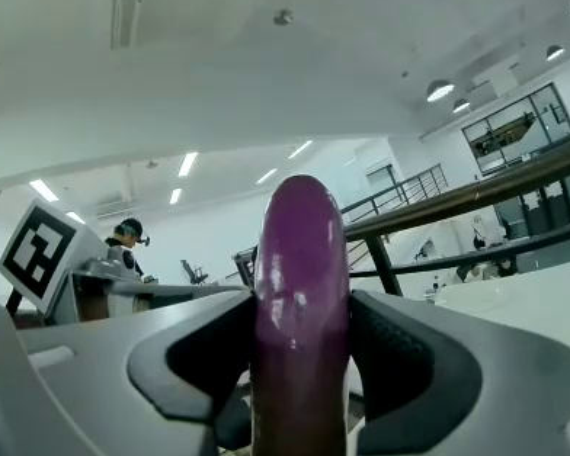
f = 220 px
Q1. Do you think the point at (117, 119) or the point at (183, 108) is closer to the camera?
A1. the point at (117, 119)

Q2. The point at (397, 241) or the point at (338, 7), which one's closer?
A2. the point at (338, 7)

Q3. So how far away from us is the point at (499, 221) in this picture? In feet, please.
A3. approximately 16.5 feet

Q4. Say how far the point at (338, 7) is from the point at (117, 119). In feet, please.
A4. approximately 9.2 feet

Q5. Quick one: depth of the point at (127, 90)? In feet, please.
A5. approximately 5.5 feet

